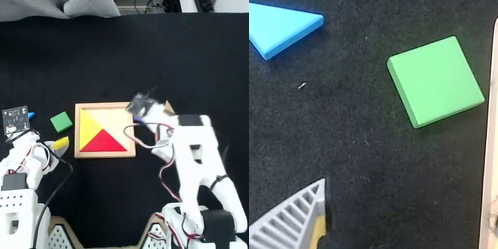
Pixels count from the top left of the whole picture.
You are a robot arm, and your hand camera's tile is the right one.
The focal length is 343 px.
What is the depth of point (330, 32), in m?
0.170
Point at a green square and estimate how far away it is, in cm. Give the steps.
Location: (436, 81)
Opposite edges: (420, 46), (450, 116)
Apparent size = √((450 - 420)² + (116 - 46)²) = 76 px
Real size ≈ 3.6 cm
Distance = focal length · real size / apparent size = 343 · 3.6 / 76 = 16.2 cm
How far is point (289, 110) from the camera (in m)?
0.160
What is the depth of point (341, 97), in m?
0.163
